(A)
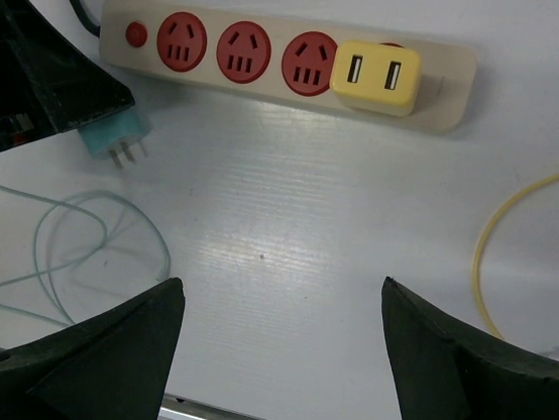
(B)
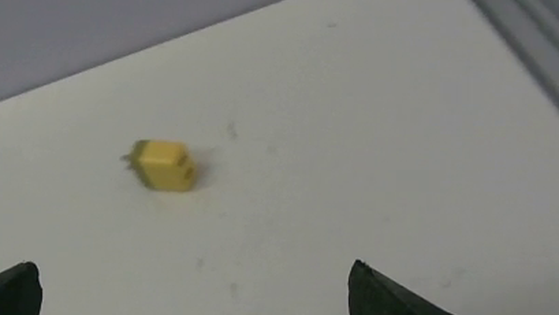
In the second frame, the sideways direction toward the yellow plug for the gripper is left.
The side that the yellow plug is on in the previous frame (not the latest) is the right.
